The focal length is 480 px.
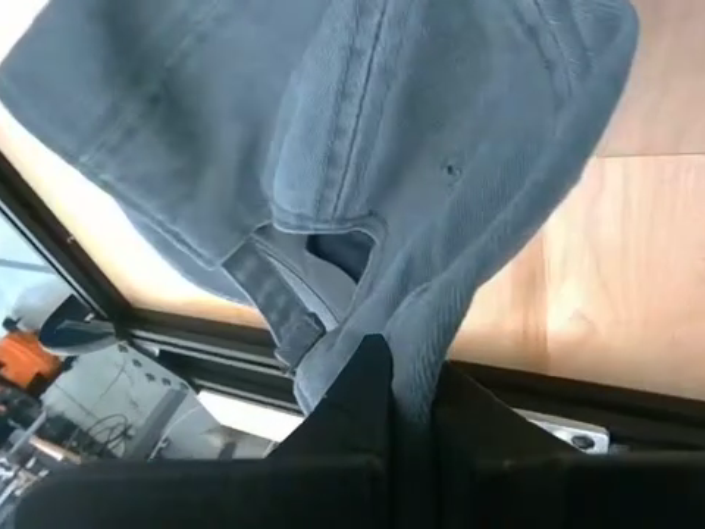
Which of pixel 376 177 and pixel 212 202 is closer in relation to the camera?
pixel 376 177

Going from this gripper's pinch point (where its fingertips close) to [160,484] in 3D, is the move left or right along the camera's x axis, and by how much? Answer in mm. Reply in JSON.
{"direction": "left", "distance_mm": 22}

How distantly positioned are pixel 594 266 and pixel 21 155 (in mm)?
312

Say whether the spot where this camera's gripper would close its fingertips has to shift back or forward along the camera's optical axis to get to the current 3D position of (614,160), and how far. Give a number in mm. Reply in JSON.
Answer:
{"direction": "forward", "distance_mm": 39}

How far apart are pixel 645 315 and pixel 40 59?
9.05 inches

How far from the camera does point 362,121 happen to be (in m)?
0.133

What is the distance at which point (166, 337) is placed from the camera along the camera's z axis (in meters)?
0.344

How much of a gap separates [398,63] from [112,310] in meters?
0.314

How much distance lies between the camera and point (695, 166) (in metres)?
0.141

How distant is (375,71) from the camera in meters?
0.128

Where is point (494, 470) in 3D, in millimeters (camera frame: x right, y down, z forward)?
(16, 23, 52)

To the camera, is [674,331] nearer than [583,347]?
Yes

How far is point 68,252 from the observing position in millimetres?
325

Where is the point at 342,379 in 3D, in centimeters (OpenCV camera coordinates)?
(-0.2, 2.0, 8.2)

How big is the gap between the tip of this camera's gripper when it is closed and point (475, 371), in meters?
0.160

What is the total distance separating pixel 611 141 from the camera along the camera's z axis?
0.144 m

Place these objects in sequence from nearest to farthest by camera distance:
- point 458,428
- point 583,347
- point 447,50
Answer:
point 458,428
point 447,50
point 583,347

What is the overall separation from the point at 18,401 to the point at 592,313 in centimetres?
459.7

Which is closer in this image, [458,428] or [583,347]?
[458,428]

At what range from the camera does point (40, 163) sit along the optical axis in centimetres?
27.6

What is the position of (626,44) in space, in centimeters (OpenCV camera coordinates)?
(5.9, -4.7, 10.3)

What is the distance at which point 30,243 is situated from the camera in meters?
0.315

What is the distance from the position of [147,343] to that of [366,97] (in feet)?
1.000

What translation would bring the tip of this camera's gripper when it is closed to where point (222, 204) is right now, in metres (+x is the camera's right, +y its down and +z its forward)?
(-0.053, -0.041, 0.056)

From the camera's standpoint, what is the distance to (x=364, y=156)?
136 millimetres

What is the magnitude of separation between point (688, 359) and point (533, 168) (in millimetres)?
152

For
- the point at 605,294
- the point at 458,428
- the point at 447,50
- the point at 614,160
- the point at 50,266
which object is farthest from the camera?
the point at 50,266
